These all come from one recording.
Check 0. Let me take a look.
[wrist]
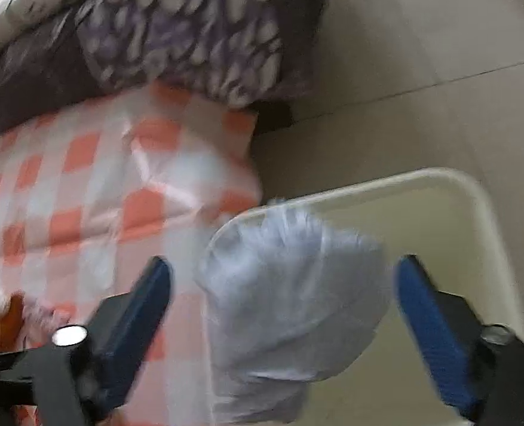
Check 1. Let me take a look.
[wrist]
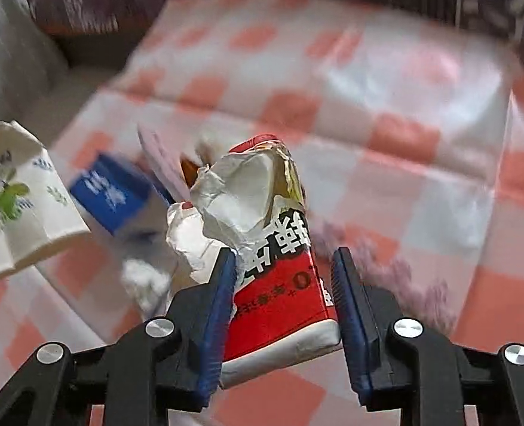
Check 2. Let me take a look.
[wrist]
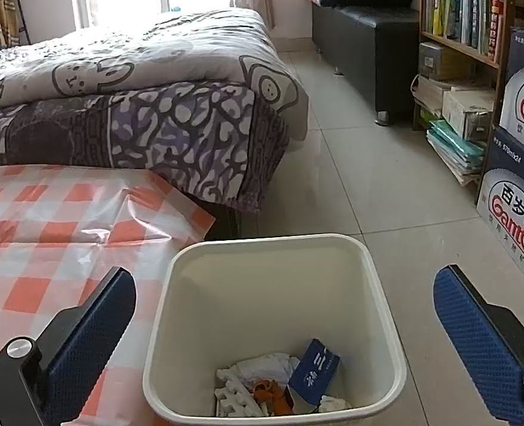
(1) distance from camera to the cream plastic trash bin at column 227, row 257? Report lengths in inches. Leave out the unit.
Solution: 17.1
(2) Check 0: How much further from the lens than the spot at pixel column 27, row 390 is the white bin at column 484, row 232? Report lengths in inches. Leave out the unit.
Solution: 6.5
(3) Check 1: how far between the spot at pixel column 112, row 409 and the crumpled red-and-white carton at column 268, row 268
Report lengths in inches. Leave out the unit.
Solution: 2.6
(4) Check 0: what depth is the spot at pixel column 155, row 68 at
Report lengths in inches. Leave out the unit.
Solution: 18.0
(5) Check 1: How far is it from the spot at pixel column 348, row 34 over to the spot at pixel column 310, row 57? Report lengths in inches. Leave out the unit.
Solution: 2.4
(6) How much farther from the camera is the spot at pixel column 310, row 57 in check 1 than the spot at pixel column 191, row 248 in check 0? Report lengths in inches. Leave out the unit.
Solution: 2.6
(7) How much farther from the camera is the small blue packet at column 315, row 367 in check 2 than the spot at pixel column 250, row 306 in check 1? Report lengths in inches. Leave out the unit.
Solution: 15.3
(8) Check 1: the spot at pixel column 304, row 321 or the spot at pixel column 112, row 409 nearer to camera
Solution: spot at pixel column 112, row 409
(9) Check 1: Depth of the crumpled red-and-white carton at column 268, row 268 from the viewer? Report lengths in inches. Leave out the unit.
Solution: 4.4
